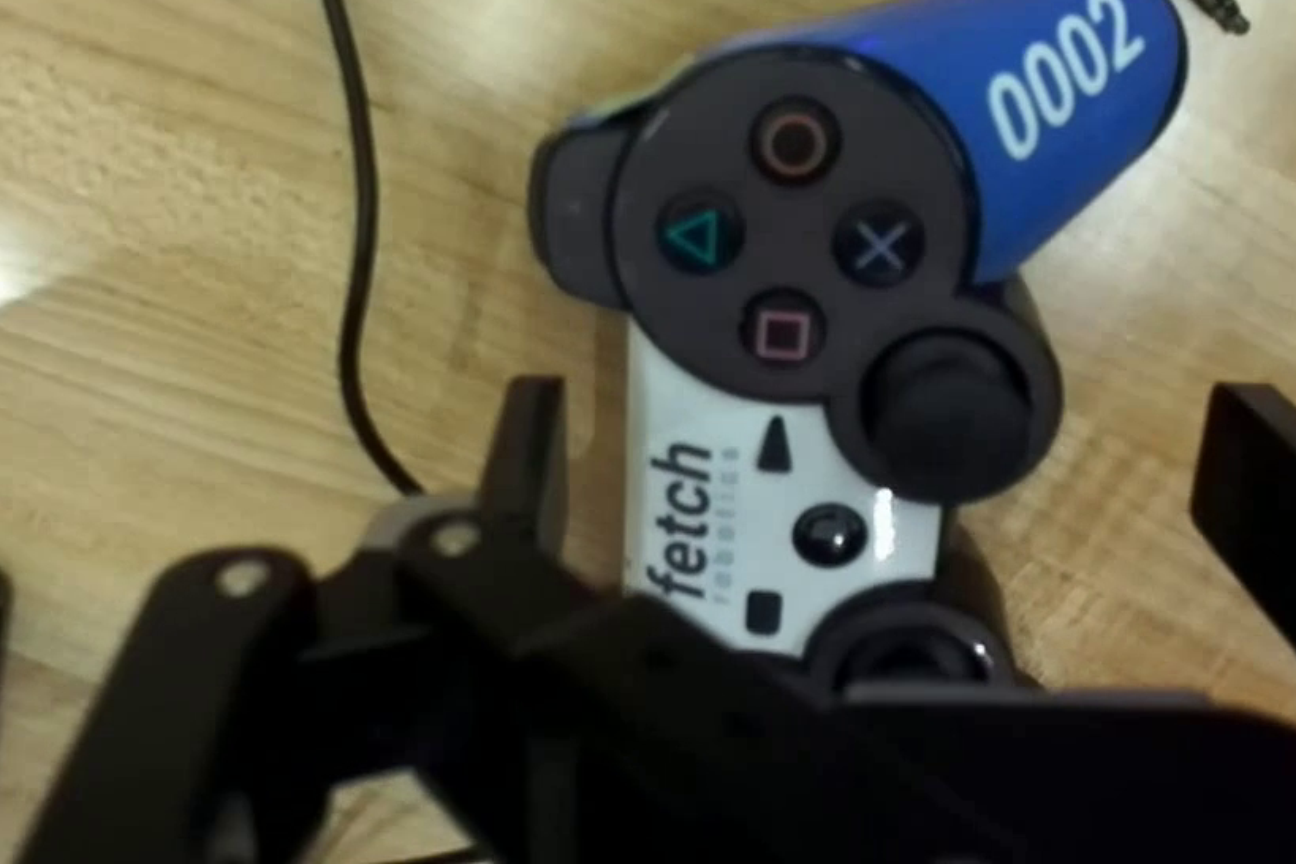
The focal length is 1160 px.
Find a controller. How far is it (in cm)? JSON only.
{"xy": [807, 201], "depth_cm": 14.8}
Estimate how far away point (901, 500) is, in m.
0.162
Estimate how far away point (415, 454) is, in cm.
20.5
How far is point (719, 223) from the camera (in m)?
0.148
